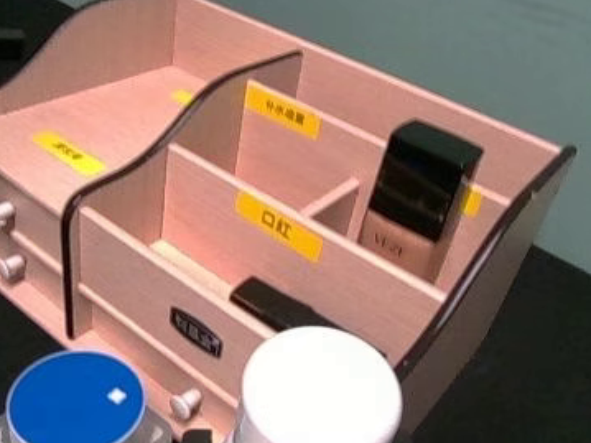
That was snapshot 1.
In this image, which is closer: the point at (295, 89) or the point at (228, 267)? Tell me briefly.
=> Pretty sure it's the point at (228, 267).
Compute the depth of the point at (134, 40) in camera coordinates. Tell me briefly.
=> It's about 42.8 cm away.
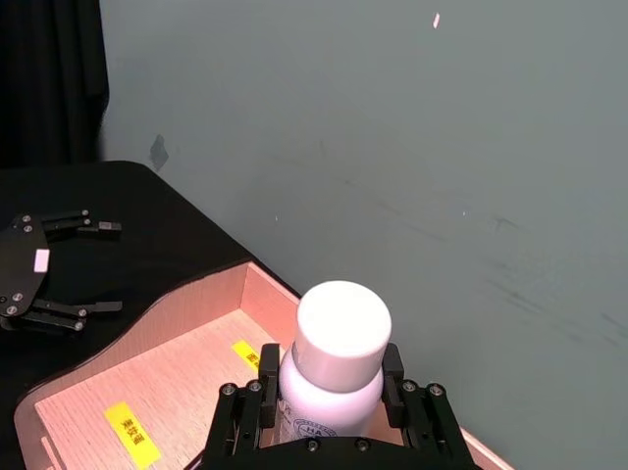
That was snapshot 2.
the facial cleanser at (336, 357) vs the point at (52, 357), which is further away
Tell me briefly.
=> The point at (52, 357) is further away.
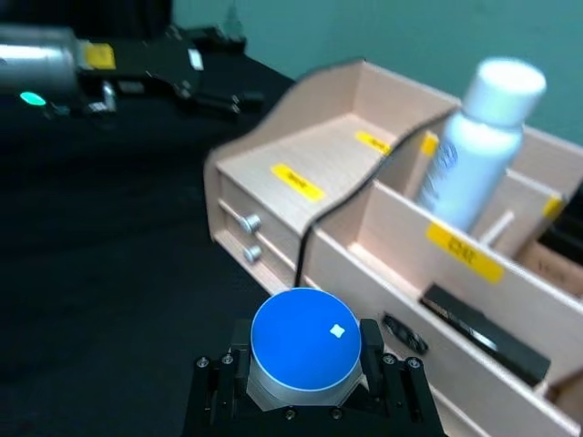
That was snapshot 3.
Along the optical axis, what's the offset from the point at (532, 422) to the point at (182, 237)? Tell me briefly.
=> Roughly 17.6 cm.
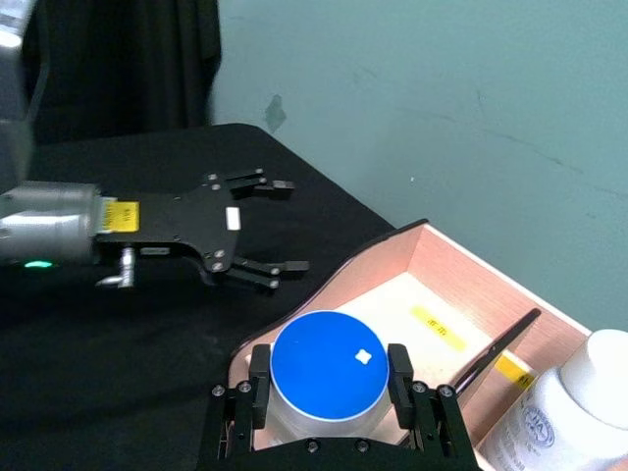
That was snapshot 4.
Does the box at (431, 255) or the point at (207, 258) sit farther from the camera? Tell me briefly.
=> The box at (431, 255) is further.
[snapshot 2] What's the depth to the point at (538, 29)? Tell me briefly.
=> Looks like 30.1 cm.
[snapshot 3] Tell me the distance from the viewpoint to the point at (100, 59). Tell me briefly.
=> Estimated at 28.7 cm.
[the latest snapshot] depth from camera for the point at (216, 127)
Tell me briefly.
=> Maybe 77.0 cm.
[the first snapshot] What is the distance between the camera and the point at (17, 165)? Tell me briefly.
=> That's 33.0 cm.
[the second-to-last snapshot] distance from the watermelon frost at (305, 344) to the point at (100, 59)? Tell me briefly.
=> That's roughly 27.7 cm.
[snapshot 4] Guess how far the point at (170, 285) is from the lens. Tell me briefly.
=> Its depth is about 41.4 cm.
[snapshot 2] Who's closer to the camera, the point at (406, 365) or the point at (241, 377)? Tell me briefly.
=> The point at (241, 377) is nearer the lens.
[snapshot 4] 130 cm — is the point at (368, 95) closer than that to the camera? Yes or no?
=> yes
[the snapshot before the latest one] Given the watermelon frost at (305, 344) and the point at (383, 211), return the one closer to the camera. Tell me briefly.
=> The closer one is the watermelon frost at (305, 344).
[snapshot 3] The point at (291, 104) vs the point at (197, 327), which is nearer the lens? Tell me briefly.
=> It's the point at (197, 327).
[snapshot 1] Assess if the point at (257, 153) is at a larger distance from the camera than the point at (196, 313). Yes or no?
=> yes
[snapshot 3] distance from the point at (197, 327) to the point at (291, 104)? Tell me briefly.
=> About 20.2 cm, straight-line.
